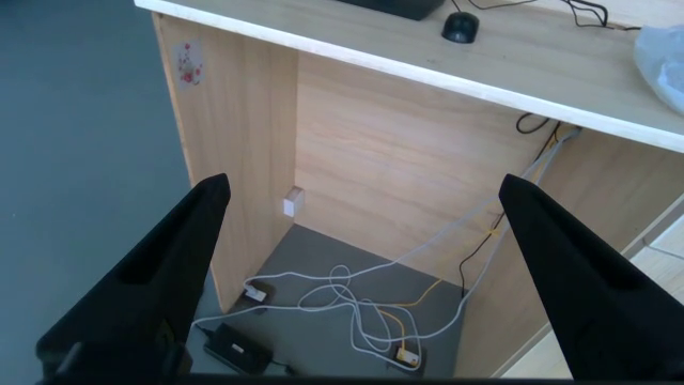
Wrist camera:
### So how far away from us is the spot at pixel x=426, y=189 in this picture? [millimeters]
1130 mm

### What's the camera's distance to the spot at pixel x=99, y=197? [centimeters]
145.7 cm

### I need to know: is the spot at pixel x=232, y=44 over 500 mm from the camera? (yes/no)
Yes

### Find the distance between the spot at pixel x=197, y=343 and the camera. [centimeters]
107.6 cm

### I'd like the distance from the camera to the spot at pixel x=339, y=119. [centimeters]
107.8 cm

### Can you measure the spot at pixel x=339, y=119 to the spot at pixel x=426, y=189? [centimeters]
36.3 cm

